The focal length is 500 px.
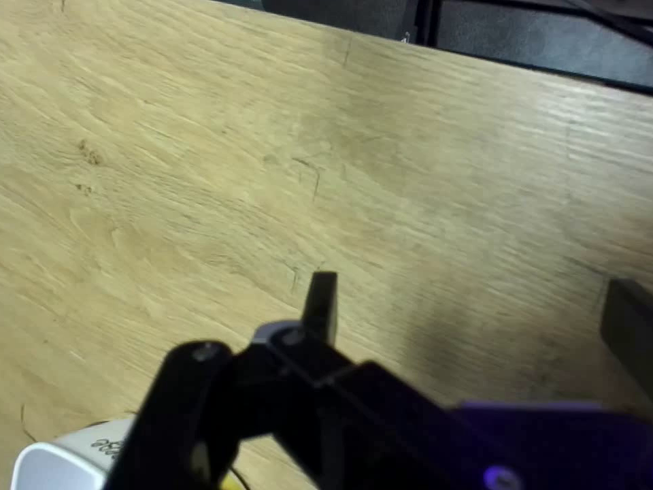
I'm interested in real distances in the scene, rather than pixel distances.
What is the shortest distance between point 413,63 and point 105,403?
1.110 feet

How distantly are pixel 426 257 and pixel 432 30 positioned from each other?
13.0cm

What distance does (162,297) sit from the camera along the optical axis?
0.35m

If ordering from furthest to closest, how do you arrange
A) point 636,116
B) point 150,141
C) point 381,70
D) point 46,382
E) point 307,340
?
1. point 46,382
2. point 150,141
3. point 381,70
4. point 636,116
5. point 307,340

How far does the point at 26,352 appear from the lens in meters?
0.45

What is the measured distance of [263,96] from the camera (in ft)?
0.93

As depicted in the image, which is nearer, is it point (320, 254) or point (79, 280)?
point (320, 254)

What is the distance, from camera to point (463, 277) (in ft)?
0.77

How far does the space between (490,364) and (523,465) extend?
17.4cm

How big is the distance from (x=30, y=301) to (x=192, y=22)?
0.900 ft

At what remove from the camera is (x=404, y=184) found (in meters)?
0.24

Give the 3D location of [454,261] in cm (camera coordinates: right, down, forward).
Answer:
(6.2, 0.8, 23.7)

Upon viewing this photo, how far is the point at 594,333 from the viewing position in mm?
208

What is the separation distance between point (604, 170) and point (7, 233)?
17.64 inches

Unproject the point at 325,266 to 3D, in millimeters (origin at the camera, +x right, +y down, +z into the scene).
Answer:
(0, 12, 276)

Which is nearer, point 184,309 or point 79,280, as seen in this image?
point 184,309

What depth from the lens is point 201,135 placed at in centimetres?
31.1

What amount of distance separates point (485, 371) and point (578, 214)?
86mm

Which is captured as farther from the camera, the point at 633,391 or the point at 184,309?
the point at 184,309

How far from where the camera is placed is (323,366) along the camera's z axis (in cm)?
10.3

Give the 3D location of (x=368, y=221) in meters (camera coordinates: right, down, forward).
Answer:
(0.022, -0.012, 0.259)

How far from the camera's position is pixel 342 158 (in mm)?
262

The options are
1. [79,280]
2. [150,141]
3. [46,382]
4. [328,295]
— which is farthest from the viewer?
[46,382]
